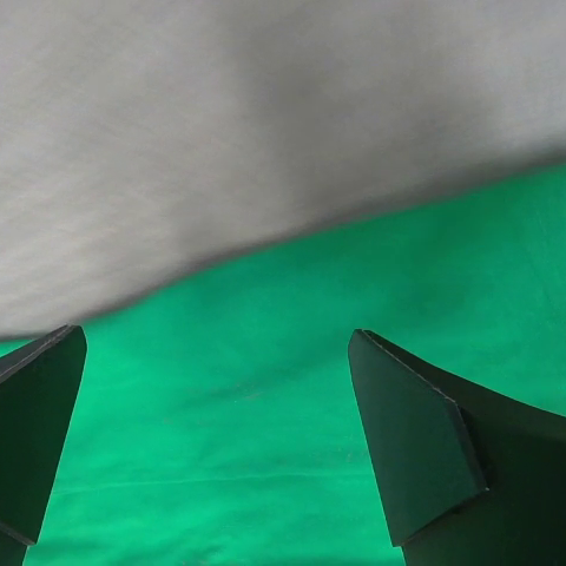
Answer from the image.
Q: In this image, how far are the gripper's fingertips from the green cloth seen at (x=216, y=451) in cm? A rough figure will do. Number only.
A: 12
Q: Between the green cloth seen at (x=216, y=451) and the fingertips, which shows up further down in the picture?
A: the green cloth seen at (x=216, y=451)
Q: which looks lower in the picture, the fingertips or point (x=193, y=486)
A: point (x=193, y=486)
